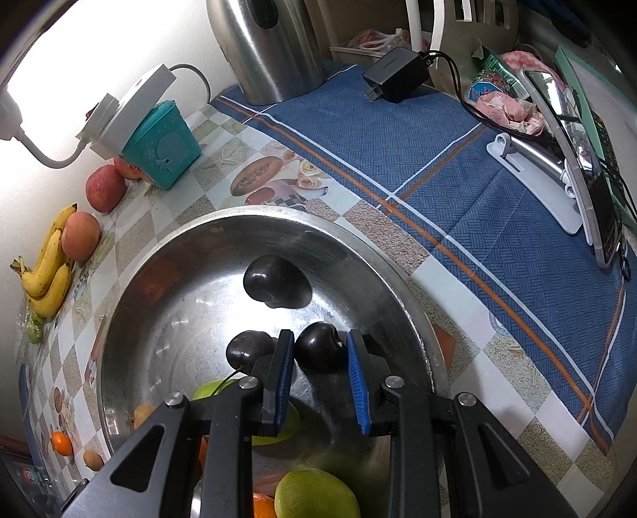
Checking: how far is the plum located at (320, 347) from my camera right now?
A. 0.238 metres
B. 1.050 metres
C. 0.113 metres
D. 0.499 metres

C.

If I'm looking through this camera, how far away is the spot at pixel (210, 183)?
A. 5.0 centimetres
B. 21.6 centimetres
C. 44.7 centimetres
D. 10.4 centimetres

B.

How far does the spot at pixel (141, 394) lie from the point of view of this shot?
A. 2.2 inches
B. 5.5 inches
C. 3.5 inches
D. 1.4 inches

B.

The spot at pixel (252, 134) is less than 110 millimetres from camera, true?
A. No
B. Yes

A.

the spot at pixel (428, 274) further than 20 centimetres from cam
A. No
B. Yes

A.

